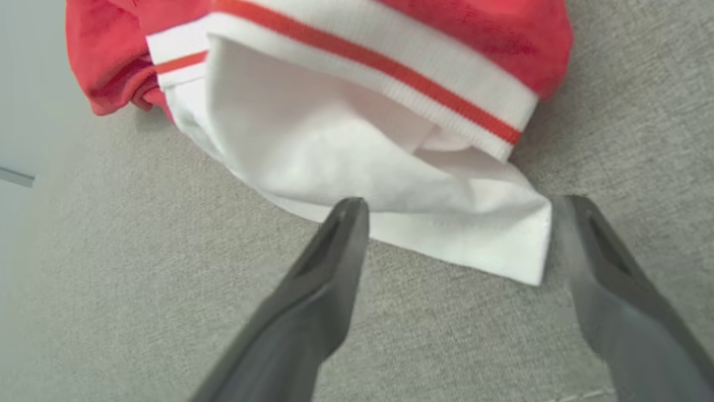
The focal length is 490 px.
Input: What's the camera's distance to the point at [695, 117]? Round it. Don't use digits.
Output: four inches
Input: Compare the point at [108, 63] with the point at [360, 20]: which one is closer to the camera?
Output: the point at [360, 20]
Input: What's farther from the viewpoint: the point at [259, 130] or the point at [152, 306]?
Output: the point at [152, 306]
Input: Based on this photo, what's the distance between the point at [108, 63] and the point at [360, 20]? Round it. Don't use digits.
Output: eight inches
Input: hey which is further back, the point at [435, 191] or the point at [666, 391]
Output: the point at [435, 191]
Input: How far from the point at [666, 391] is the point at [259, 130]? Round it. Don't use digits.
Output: four inches
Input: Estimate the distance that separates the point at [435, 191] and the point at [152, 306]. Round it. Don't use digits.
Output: seven inches
